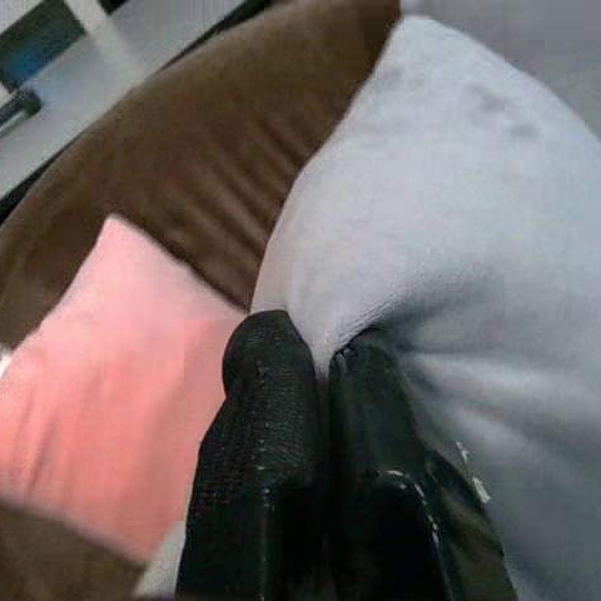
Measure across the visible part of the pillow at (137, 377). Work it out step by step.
Actual size ≈ 24.5 cm
Opposite edges: (32, 511), (208, 288)
Apparent size = √((208 - 32)² + (511 - 288)²) = 284 px
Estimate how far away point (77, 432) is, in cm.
39.0
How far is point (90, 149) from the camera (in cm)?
59.7
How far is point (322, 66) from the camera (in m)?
0.588
